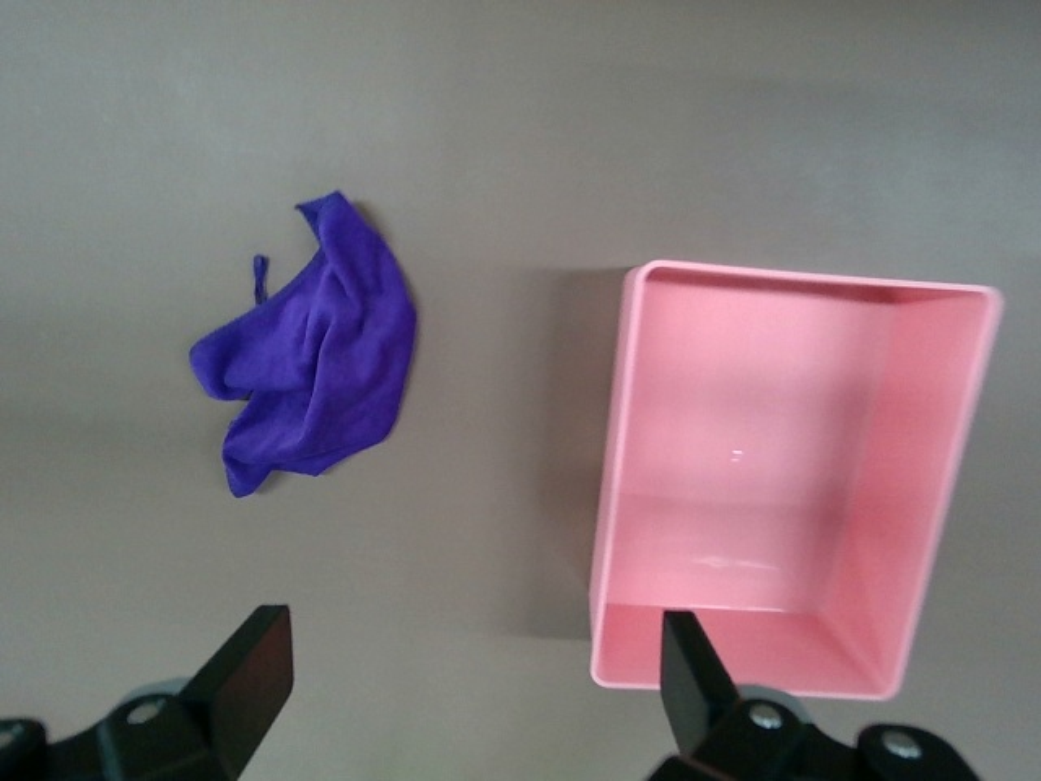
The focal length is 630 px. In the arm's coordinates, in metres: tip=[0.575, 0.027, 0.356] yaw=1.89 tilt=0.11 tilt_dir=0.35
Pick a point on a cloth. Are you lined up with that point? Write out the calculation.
Cloth: pixel (319, 357)
Spot straight below the gripper: (505, 367)
Gap right in the picture ≈ -0.137 m
Gap up in the picture ≈ 0.018 m
Picture right, in the arm's axes = (cos(yaw), sin(yaw)) = (cos(1.89), sin(1.89)) = (-0.314, 0.949)
Picture up, in the arm's axes = (-sin(yaw), cos(yaw)) = (-0.949, -0.314)
Move = gap right × picture right + gap up × picture up = -0.137 × (-0.314, 0.949) + 0.018 × (-0.949, -0.314) = (0.026, -0.136) m
Goal = tip + move = (0.575, 0.027) + (0.026, -0.136) = (0.601, -0.109) m
Length of the move = √(0.026² + (-0.136)²) = 0.138 m
Lined up (within 0.02 m)? 0.138 ≥ 0.02, so no
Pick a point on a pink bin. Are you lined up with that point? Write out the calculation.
Pink bin: pixel (792, 407)
Spot straight below the gripper: (505, 367)
Gap right in the picture ≈ 0.239 m
Gap up in the picture ≈ -0.037 m
Picture right, in the arm's axes = (cos(yaw), sin(yaw)) = (cos(1.89), sin(1.89)) = (-0.314, 0.949)
Picture up, in the arm's axes = (-sin(yaw), cos(yaw)) = (-0.949, -0.314)
Move = gap right × picture right + gap up × picture up = 0.239 × (-0.314, 0.949) + (-0.037) × (-0.949, -0.314) = (-0.040, 0.238) m
Goal = tip + move = (0.575, 0.027) + (-0.040, 0.238) = (0.535, 0.265) m
Length of the move = √((-0.040)² + 0.238²) = 0.241 m
Lined up (within 0.02 m)? 0.241 ≥ 0.02, so no
